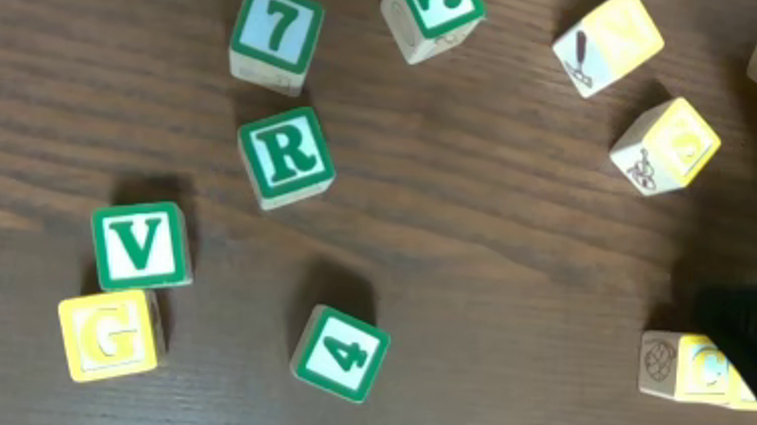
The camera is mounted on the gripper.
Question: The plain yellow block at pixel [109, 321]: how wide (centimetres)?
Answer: 3.2 cm

